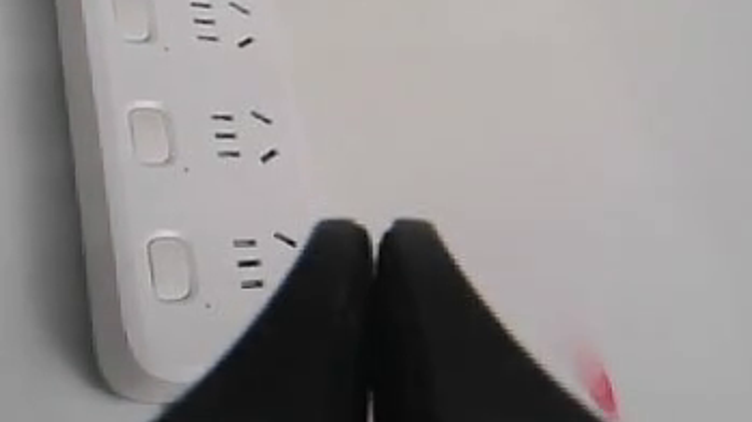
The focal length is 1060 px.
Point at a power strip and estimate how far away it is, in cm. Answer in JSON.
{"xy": [197, 218], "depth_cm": 31.6}
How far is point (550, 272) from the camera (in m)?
0.42
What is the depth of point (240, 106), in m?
0.34
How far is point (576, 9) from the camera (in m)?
0.52
